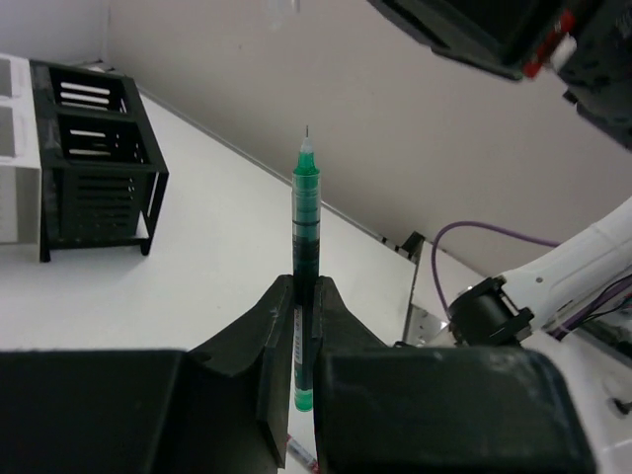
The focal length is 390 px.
Guess how far the point at x=8, y=197 is from the lens. (in meters) Digits only.
0.339
At what distance from the camera does the point at x=100, y=98 appear? (in meters) Digits only.
0.472
Tell me the distance from the viewpoint to the point at x=393, y=71. (in meters) Digits only.
0.640
Would you say the point at x=339, y=87 lies more than 1.7 m from where the camera is? Answer yes or no.
No.
So how far away from us is the point at x=153, y=38 in this picture? (in meters) Digits only.
0.734
Depth reading at the point at x=42, y=88? (in meters) Digits only.
0.394
Estimate the camera's range to the point at x=356, y=401. (in meters) Digits only.
0.032
